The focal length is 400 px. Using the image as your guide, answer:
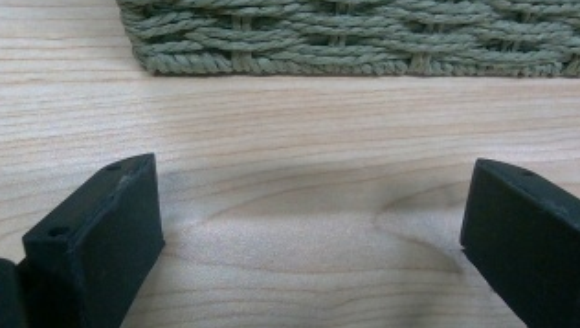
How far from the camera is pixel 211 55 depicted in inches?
4.92

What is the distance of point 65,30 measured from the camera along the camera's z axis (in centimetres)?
13.4

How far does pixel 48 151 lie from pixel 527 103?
15.1 centimetres

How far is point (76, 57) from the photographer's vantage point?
0.129 meters

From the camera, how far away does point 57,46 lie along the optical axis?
0.131m

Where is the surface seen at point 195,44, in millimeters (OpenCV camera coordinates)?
(-29, -37, 122)

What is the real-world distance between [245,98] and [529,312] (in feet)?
0.301

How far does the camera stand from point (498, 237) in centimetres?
8.2

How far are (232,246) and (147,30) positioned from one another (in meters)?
0.068

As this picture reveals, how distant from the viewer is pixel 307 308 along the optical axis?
9.5 centimetres

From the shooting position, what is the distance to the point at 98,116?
11.7 centimetres

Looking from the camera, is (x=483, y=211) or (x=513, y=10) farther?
(x=513, y=10)

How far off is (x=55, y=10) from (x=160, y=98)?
0.190ft

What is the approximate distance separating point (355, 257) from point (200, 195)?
44 mm

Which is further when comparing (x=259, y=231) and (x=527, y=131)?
(x=527, y=131)

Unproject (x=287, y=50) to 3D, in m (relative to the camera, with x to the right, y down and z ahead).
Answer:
(-0.001, -0.036, 0.125)

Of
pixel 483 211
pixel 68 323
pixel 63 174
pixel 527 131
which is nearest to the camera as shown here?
pixel 68 323

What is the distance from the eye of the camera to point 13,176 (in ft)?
0.346

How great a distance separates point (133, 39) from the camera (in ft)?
0.392

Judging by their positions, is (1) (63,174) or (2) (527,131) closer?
(1) (63,174)

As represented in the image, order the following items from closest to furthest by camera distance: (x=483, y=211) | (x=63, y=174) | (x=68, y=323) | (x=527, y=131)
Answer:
(x=68, y=323) → (x=483, y=211) → (x=63, y=174) → (x=527, y=131)

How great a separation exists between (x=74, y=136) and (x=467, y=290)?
115 mm

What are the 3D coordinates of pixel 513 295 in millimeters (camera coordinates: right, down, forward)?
(43, 26, 79)
